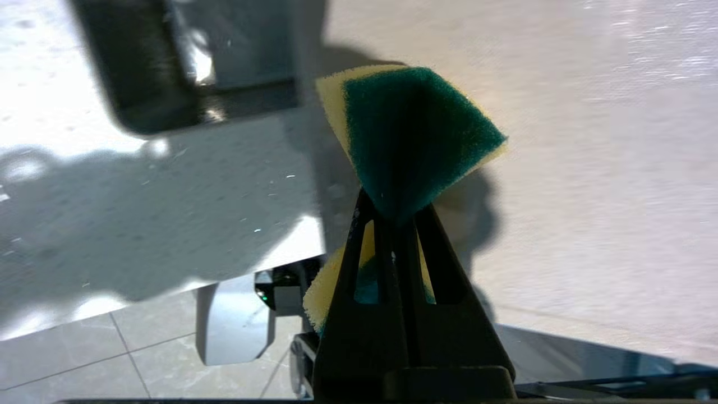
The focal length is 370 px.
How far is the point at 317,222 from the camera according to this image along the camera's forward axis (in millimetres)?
260

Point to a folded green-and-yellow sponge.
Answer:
[412,135]
